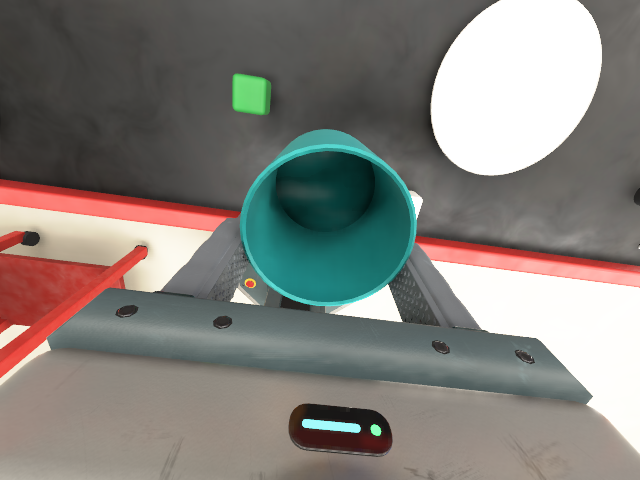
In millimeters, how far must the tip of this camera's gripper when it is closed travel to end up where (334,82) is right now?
197

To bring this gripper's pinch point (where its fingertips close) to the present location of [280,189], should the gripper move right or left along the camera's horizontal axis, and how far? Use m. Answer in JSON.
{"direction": "left", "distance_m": 0.033}

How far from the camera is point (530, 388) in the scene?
66 mm

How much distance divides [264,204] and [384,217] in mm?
80

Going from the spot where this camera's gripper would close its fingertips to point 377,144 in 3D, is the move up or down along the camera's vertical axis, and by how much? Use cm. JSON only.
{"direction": "up", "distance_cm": 10.6}

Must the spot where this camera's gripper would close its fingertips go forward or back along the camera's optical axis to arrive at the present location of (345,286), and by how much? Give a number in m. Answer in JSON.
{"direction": "back", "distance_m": 0.047}

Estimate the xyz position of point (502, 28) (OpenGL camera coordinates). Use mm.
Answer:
(189, 219, -282)

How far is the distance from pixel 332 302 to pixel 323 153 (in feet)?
0.383

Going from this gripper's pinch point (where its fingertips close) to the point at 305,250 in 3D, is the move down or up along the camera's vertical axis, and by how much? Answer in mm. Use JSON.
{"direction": "down", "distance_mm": 22}

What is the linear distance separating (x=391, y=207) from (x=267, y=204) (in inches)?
3.23

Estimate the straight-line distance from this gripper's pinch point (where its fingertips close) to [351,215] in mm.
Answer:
35

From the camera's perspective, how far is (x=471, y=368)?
0.225ft

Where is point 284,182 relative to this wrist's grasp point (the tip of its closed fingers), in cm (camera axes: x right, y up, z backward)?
(-3.0, 3.2, -1.1)

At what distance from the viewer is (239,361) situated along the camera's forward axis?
0.202 ft

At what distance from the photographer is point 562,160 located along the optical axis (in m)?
0.348

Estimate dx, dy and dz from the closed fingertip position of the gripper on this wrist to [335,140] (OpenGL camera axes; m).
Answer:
(0.006, 0.034, 0.078)

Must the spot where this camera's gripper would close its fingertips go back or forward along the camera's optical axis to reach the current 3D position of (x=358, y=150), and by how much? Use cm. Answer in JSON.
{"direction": "back", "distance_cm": 9.3}

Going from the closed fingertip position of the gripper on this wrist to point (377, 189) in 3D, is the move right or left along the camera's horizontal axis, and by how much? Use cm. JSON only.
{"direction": "right", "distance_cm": 4.3}

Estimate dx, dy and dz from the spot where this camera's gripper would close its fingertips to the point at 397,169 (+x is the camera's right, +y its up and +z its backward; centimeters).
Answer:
(10.0, 7.8, -14.6)

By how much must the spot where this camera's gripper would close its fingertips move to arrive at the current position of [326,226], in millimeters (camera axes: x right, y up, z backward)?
(4, -2, -27)
